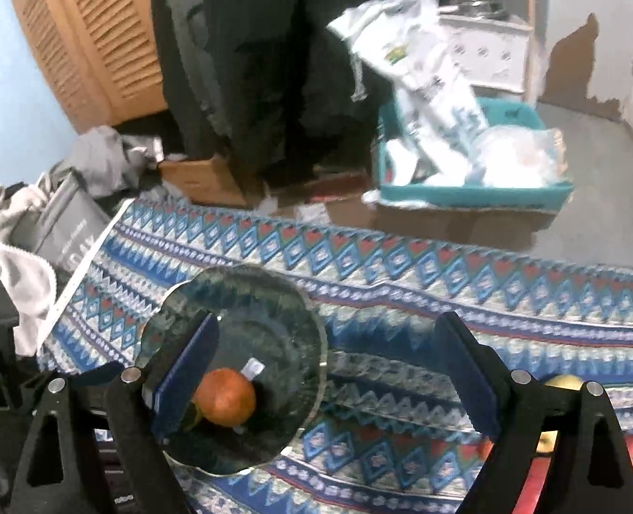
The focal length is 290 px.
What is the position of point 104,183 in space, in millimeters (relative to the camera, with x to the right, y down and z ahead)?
(-638, -205, 697)

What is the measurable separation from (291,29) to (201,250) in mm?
393

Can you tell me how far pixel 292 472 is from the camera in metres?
0.236

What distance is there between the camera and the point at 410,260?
1.017 ft

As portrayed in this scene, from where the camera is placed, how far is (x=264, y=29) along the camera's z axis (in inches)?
14.30

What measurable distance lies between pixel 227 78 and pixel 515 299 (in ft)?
1.760

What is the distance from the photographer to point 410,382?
25.1cm

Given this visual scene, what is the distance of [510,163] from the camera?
400 millimetres

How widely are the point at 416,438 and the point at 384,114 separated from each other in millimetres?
540

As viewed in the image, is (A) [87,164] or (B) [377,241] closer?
(B) [377,241]

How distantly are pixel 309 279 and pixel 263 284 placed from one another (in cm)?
5.6

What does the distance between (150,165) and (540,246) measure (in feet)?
4.133

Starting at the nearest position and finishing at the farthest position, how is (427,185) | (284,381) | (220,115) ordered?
(284,381), (427,185), (220,115)

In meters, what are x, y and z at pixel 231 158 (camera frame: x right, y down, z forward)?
(-0.250, -0.283, 0.800)

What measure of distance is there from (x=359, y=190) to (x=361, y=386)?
550mm

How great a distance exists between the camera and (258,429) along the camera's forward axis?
0.276 m

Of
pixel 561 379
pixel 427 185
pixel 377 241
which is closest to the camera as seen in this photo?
pixel 561 379

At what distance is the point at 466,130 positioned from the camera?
1.401 feet

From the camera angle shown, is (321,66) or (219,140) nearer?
(321,66)

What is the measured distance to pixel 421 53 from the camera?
0.399 m

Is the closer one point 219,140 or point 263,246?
point 263,246

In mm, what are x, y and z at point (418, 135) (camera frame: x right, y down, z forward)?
(172, -205, 448)

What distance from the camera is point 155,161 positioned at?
34.54 inches
